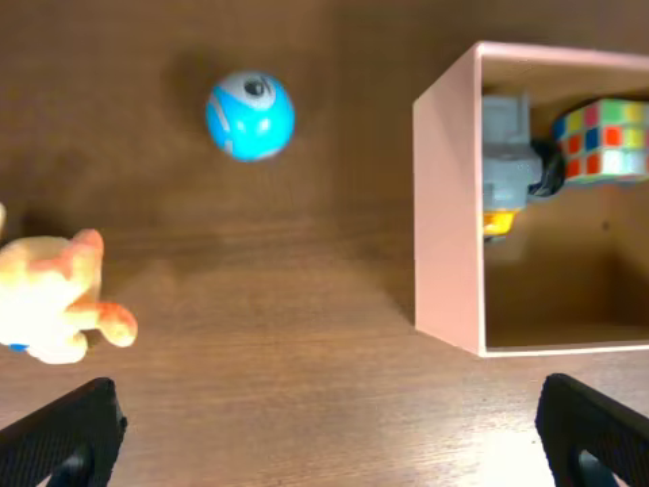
**If the coloured puzzle cube at pixel x=610, y=134 were pushed farther away from the gripper in the camera view, which side of the gripper would it end up on, right or left?**
right

**If the plush slid into the coloured puzzle cube at pixel x=610, y=134, which way would the coloured puzzle cube at pixel x=610, y=134 get knocked from the camera's view, left or right?**
right

**Would it be wrong to deny that the blue ball is to the right of the plush, from the camera's perspective?**
yes

**Cropping in from just one edge, from which edge, bottom or top, would the blue ball survive longer than the plush?**
bottom

**Suppose a grasp at the current spot misses the blue ball. Seen from the camera, which side of the empty grasp is the blue ball on, right or left?**
left

